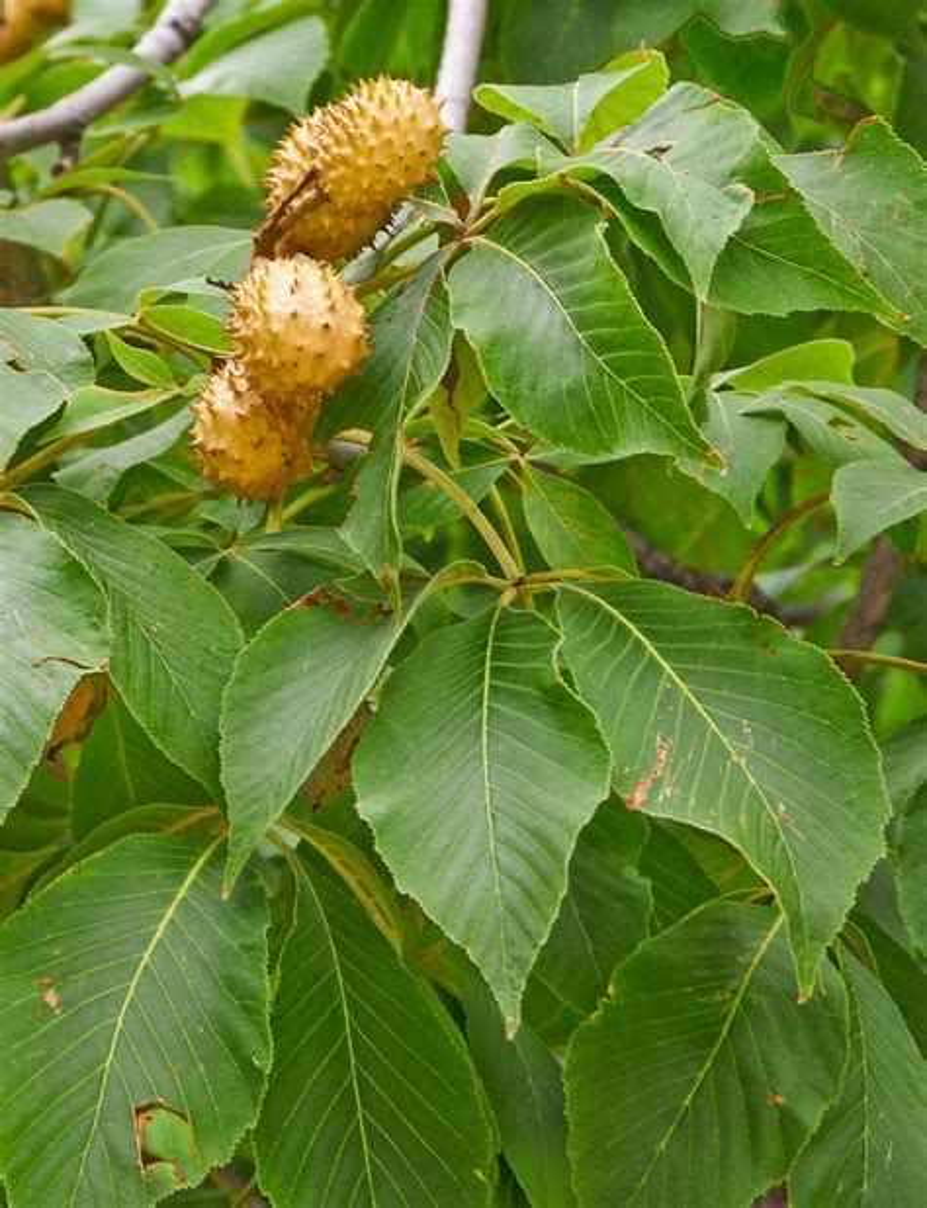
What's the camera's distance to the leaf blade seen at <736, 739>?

59.4 centimeters

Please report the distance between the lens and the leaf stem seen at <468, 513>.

66.3 centimeters

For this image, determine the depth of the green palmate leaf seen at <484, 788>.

58.4 centimeters

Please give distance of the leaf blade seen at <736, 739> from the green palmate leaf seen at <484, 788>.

5.7 centimeters

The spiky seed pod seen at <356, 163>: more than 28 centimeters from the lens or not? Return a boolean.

true

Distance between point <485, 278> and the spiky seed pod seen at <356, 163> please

5.3 centimeters

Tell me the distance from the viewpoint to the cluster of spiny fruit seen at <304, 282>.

63.2 centimeters

